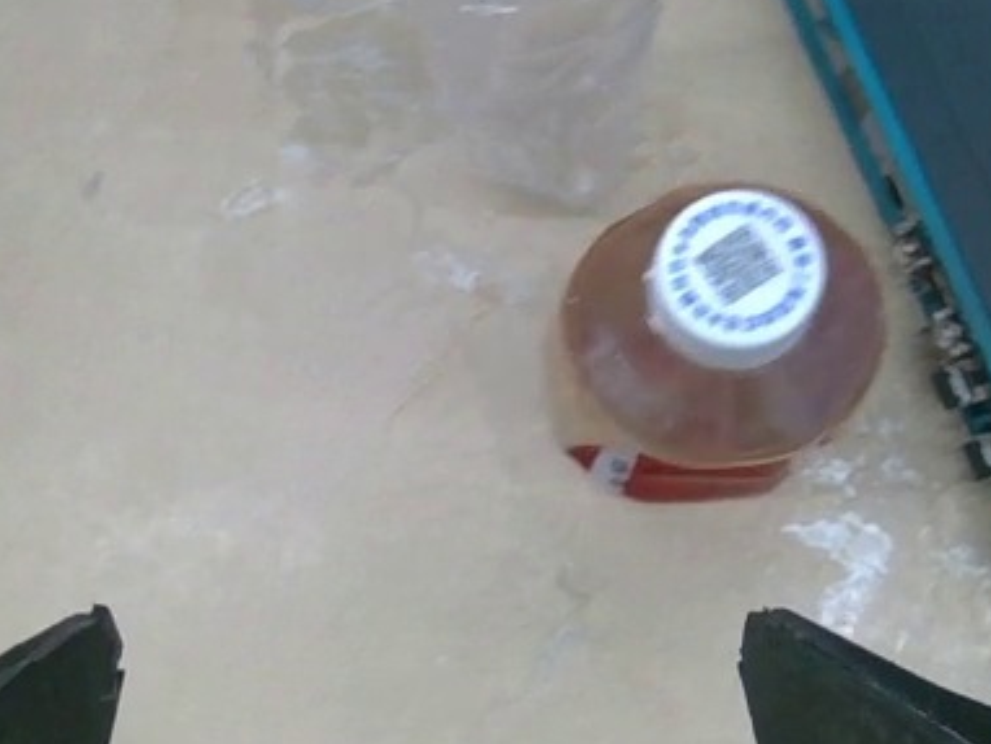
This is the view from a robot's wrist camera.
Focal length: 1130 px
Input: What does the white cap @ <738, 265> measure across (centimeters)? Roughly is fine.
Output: 3
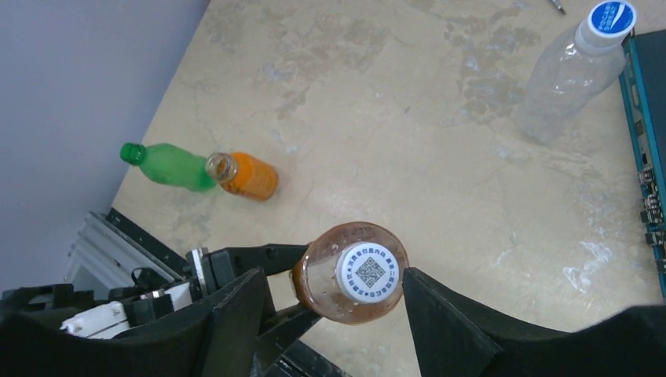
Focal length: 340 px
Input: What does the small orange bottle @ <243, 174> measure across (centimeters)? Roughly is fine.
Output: 6
